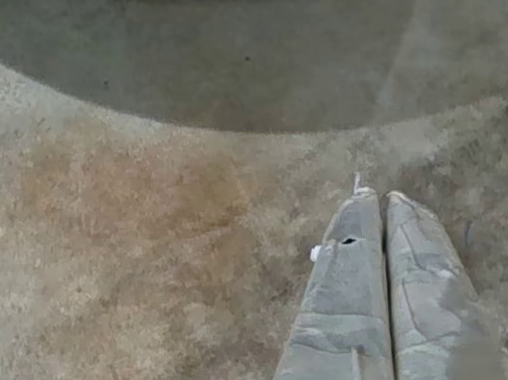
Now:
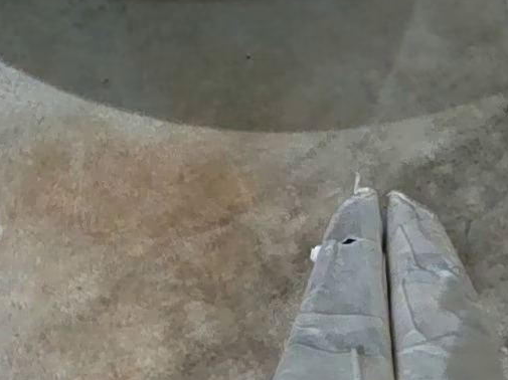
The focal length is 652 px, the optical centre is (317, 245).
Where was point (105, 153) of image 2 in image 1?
[104, 155]
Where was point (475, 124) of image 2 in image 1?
[474, 125]
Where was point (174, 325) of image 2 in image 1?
[173, 326]
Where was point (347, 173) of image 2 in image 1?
[346, 174]
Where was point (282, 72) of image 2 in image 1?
[281, 74]
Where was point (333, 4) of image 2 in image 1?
[332, 6]
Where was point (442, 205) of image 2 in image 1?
[441, 206]
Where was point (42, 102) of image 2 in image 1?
[42, 104]
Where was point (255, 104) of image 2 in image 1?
[254, 105]
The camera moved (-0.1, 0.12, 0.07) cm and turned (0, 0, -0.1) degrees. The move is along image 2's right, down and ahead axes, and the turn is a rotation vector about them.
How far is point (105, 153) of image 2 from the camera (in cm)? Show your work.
In image 1: (104, 155)
Lens distortion: small
With the camera's turn undone = (104, 155) rotated by (0, 0, 0.1) degrees = (104, 155)
Shift in y = 155 - 153 = 2 px, too small to triangulate
Estimated depth ≈ 62.4 cm
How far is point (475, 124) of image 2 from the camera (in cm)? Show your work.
In image 1: (474, 125)
Lens distortion: small
With the camera's turn undone = (474, 125) rotated by (0, 0, 0.1) degrees = (474, 125)
Shift in x = 474 - 475 = -1 px, too small to triangulate
Estimated depth ≈ 64.1 cm
